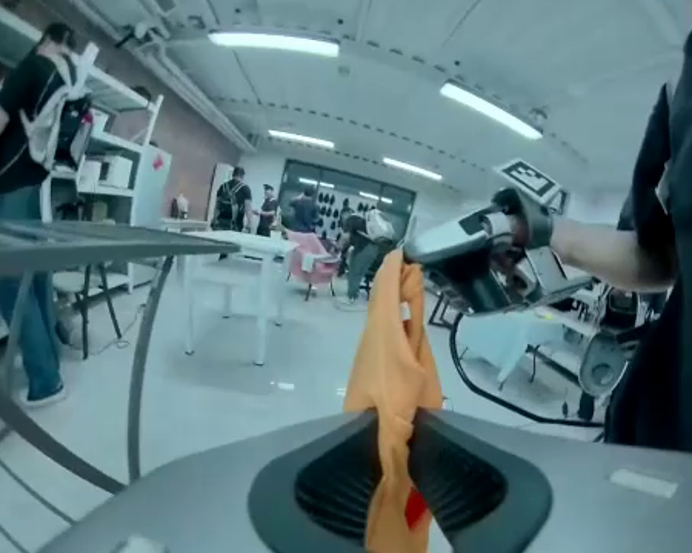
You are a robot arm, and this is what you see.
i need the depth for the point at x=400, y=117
3.12 m

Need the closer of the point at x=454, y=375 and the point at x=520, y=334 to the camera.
the point at x=520, y=334

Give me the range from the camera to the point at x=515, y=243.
0.19 m

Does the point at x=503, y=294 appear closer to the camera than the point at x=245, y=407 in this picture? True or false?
true

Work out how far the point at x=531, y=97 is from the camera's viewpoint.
1.63 m

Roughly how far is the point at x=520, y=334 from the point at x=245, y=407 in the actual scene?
1.88 m

